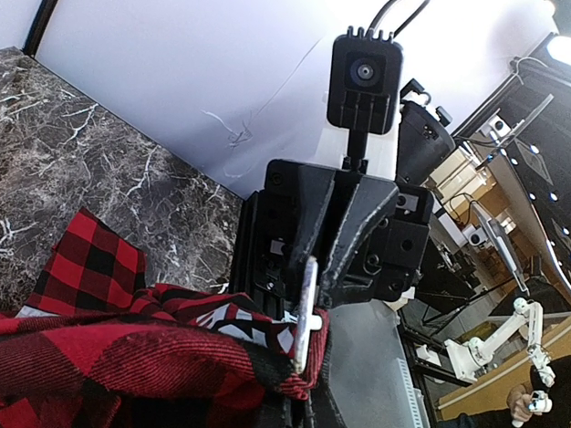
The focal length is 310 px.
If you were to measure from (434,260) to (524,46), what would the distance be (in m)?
3.301

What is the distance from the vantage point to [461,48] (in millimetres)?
581

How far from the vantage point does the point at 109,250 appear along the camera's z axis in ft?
1.241

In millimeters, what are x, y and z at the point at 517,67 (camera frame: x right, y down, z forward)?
(573, -358, 565)

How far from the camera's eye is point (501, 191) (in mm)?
4378

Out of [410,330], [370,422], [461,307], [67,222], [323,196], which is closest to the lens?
[323,196]

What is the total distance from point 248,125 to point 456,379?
978 mm

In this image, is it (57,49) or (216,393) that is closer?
(216,393)

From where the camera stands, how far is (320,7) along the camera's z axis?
0.540 metres

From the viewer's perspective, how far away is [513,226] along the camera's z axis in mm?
4263

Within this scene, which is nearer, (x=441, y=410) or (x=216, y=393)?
(x=216, y=393)

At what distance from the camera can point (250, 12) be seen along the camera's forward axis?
54.7 cm

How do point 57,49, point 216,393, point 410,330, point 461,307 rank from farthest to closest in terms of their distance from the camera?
point 461,307, point 410,330, point 57,49, point 216,393

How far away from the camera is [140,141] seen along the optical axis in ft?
1.974

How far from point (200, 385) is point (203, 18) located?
672mm

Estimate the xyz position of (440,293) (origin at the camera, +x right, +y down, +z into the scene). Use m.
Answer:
(1.852, 0.948, 3.361)

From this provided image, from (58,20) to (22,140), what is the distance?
0.387 m

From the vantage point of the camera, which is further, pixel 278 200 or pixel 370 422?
pixel 370 422

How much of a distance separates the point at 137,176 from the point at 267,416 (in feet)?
1.816

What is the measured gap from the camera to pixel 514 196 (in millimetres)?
4274

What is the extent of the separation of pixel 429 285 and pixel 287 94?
11.196 feet

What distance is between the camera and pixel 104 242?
0.378 m

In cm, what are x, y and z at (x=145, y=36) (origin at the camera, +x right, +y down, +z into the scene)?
(-30.6, -38.8, 56.3)
